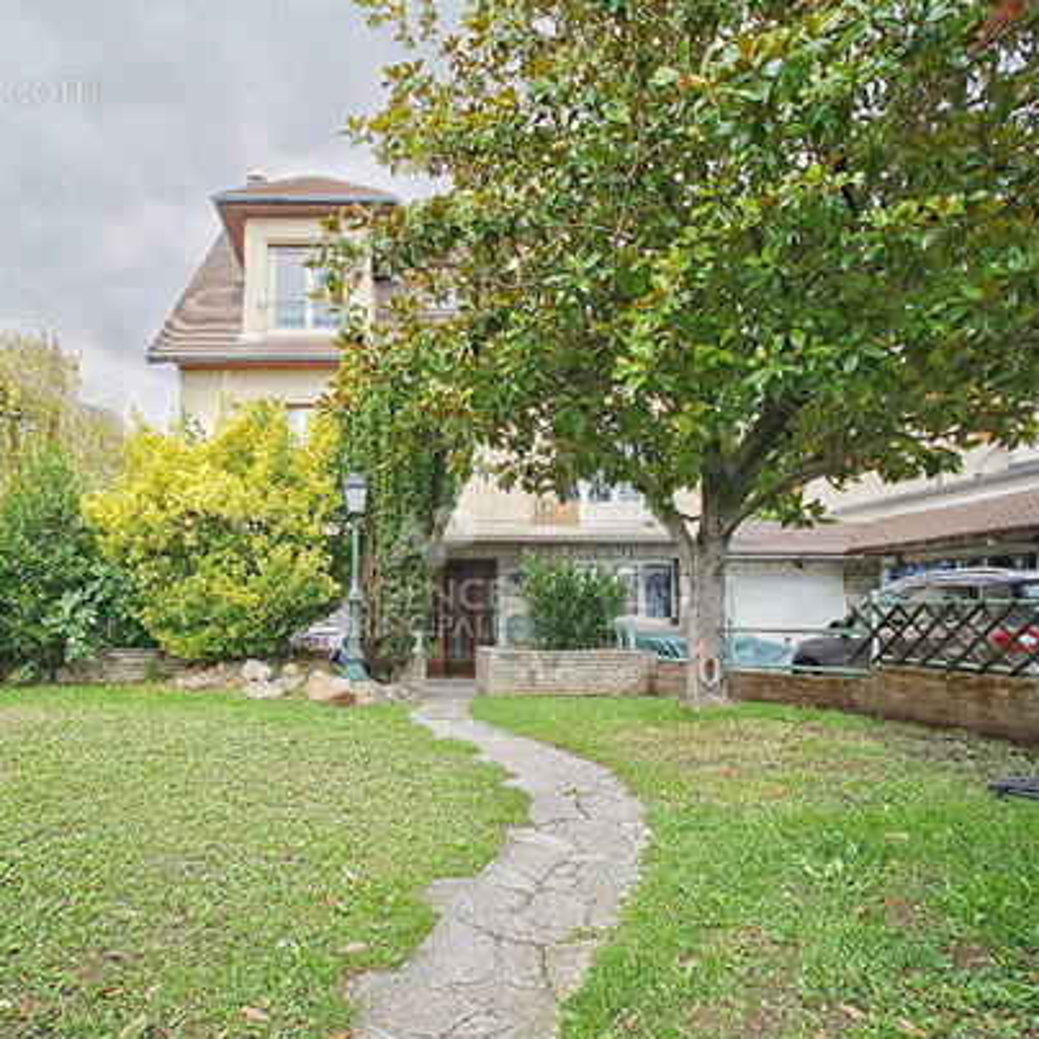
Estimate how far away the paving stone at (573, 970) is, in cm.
285.5
